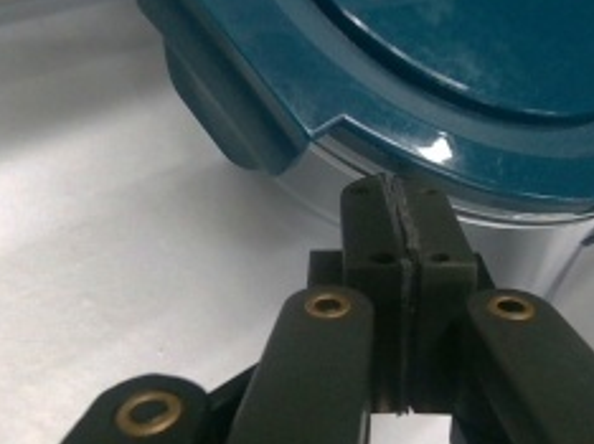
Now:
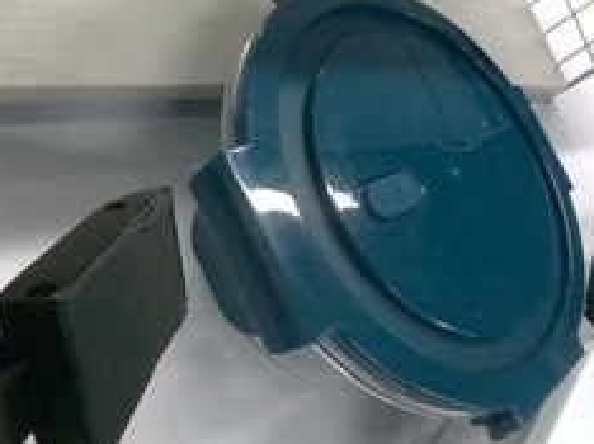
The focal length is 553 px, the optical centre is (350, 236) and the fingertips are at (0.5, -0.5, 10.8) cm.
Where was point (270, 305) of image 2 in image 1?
[253, 113]
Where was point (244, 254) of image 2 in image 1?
[208, 57]
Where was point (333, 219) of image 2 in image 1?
out of view
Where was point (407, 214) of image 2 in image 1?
out of view
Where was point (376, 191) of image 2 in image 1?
out of view
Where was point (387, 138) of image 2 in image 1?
out of view
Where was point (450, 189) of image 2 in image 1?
out of view
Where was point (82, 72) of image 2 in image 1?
out of view
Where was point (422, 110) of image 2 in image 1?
out of view
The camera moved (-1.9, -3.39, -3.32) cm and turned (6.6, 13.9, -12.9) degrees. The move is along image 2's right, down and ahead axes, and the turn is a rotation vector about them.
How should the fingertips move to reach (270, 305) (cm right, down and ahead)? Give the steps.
Match in image 1: (253, 113)
Lens distortion: small
Corrected for the turn = (253, 113) rotated by (-6.6, -13.9, 12.9) degrees = (136, 137)
Parallax in y = 137 - 305 = -168 px
Pixels from centre = 137 - 236 = -99 px
Depth = (focal length · move down - pixels from centre · move ahead) / parallax = (553 · (-3.39) - (-99) · (-3.32)) / (-168) = (-1874.67 - 328.68) / (-168) = -2203.35 / (-168) = 13.1 cm
Right of the camera = (x - centre x) · depth / focal length = (270 - 350) · 13.1 / 553 = -1.9 cm
Down from the camera = (y - centre y) · depth / focal length = (305 - 236) · 13.1 / 553 = 1.6 cm
Offset = (right, down, depth) - fingertips = (-1.9, 1.6, 13.1) - (0.5, -0.5, 10.8) = (-2.4, 2.1, 2.3) cm
Is that point where the fingertips would close? no
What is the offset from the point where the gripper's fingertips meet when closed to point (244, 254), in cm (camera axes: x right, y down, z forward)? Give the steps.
Match in image 1: (208, 57)
Lens distortion: small
Corrected for the turn = (208, 57) rotated by (-6.6, -13.9, 12.9) degrees = (102, 69)
Parallax in y = 69 - 254 = -185 px
Pixels from centre = 69 - 236 = -167 px
Depth = (focal length · move down - pixels from centre · move ahead) / parallax = (553 · (-3.39) - (-167) · (-3.32)) / (-185) = (-1874.67 - 554.44) / (-185) = -2429.11 / (-185) = 13.1 cm
Right of the camera = (x - centre x) · depth / focal length = (244 - 350) · 13.1 / 553 = -2.5 cm
Down from the camera = (y - centre y) · depth / focal length = (254 - 236) · 13.1 / 553 = 0.4 cm
Offset = (right, down, depth) - fingertips = (-2.5, 0.4, 13.1) - (0.5, -0.5, 10.8) = (-3.0, 0.9, 2.3) cm
Is that point where the fingertips would close? no
